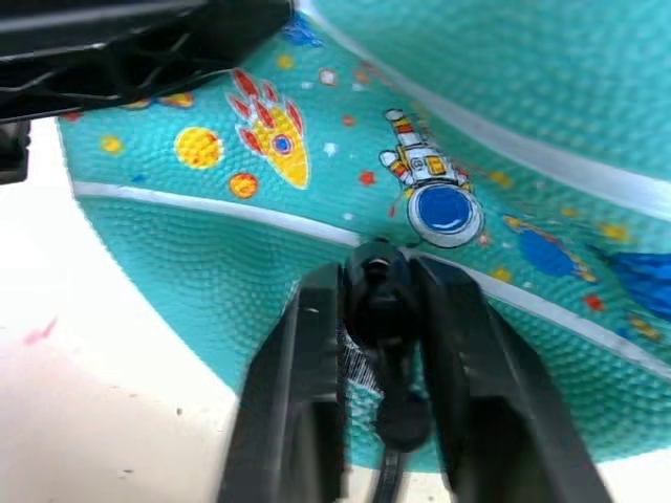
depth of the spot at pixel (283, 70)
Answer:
~10.0 centimeters
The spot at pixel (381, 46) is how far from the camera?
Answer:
~7.6 centimeters
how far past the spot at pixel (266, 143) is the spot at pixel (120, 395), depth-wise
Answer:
~9.4 centimeters
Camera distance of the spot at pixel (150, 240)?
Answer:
~11.3 centimeters
